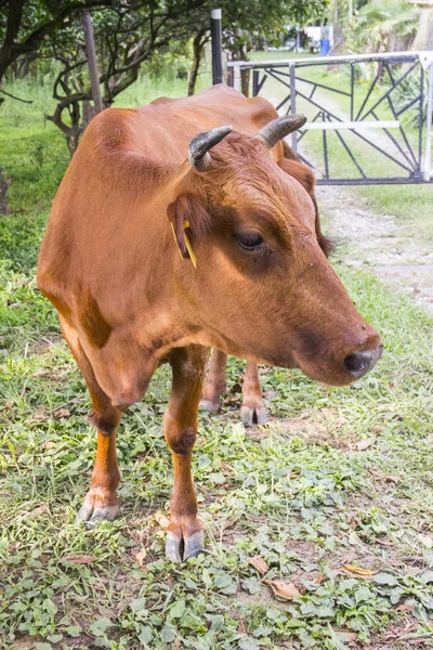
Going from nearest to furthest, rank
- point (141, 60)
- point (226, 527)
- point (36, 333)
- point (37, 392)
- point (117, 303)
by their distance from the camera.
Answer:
point (117, 303) < point (226, 527) < point (37, 392) < point (36, 333) < point (141, 60)

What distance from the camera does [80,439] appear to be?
3.80 metres

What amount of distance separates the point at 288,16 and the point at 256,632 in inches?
297

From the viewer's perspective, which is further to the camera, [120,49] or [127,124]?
[120,49]

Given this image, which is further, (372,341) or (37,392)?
(37,392)

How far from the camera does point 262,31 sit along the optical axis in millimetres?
8883

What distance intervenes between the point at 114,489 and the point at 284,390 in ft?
5.02

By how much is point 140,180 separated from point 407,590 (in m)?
1.86

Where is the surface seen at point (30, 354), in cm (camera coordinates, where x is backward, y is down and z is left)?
(-475, 20, 124)

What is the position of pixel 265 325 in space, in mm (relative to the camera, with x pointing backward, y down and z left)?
(-2156, 2, -150)

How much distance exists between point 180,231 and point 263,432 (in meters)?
2.10

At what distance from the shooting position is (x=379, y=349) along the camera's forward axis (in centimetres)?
209

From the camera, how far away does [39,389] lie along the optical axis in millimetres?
4289

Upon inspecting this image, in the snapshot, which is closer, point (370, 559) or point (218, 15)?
point (370, 559)

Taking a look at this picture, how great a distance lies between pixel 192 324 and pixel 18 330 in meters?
2.91

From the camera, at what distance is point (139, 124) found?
9.73 ft

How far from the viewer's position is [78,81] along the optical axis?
11.6 meters

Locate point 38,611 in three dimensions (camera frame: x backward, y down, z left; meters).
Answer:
(-2.60, 1.05, 0.65)

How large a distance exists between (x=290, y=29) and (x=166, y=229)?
359 inches

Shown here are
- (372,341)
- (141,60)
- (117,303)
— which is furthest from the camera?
(141,60)

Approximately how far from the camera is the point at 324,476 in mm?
3506

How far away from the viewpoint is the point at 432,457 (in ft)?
11.9

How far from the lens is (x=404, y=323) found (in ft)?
17.2
